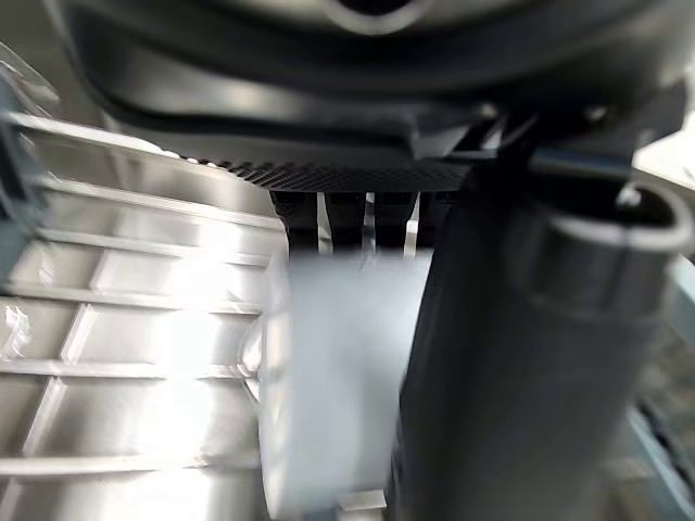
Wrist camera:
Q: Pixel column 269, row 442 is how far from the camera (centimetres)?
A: 9.6
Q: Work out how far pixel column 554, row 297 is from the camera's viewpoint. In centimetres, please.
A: 4.5
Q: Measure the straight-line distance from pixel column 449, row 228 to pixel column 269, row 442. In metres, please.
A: 0.080
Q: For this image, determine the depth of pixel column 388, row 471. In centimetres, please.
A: 8.5
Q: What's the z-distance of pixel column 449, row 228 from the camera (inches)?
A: 2.5
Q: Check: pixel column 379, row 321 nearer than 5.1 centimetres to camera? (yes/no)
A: no
